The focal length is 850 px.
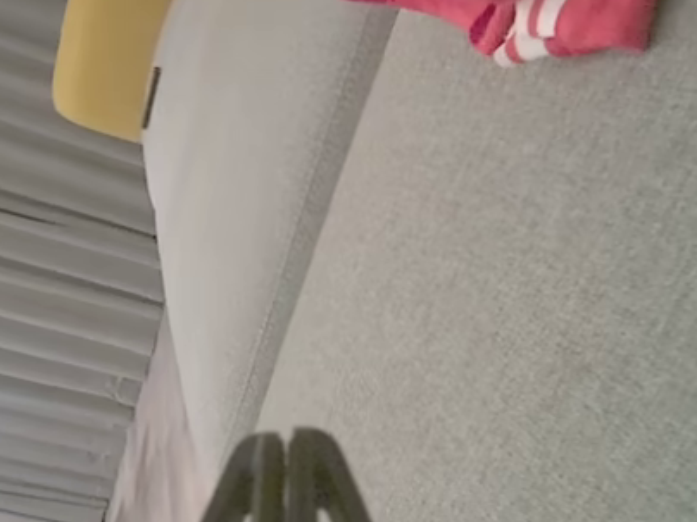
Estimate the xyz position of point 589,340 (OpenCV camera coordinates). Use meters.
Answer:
(0.054, 0.018, 0.197)

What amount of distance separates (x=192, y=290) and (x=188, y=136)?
17.22 inches

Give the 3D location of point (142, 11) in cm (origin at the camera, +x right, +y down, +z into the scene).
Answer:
(-66.1, -78.8, 279.6)

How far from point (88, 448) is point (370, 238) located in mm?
4111

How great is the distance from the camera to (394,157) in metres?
0.353

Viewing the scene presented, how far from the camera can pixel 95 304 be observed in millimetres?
3948

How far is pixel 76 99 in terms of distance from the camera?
2845mm

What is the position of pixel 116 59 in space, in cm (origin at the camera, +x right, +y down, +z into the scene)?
(-76.1, -65.3, 283.9)

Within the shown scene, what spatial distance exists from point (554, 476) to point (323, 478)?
0.117 metres

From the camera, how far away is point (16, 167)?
12.177 feet

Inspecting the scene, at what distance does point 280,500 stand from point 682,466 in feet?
0.349

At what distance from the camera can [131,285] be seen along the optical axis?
3.962 m

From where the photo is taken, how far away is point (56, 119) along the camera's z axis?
3.697 m

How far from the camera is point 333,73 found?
0.661m

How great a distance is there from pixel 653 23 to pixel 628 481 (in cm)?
10.8

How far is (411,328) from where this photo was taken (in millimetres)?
281

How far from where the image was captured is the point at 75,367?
13.111ft

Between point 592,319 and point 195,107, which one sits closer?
point 592,319

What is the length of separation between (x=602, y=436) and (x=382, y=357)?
0.119 m
